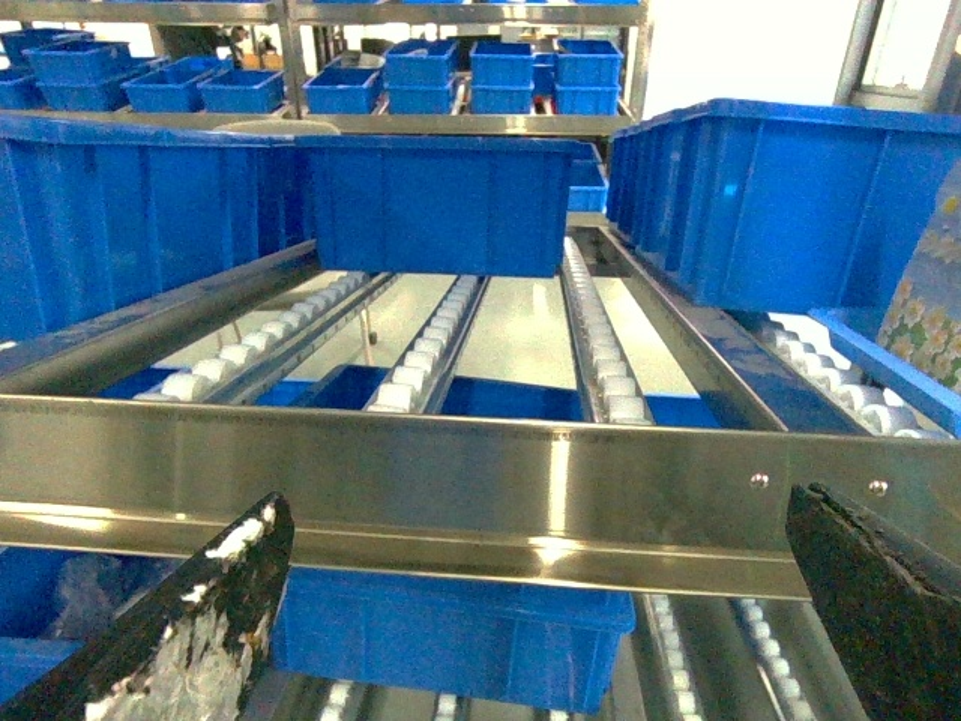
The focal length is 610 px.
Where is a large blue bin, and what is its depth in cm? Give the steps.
Location: (789, 209)
Opposite edges: (784, 311), (797, 105)
Span in pixels = √((797 - 784)² + (311 - 105)²) = 206 px
Real span ≈ 17.2 cm
Distance = focal length × real span / span in pixels = 610 × 17.2 / 206 = 50.9 cm
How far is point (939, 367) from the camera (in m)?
0.384
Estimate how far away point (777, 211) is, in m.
0.517
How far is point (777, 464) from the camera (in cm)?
29.6
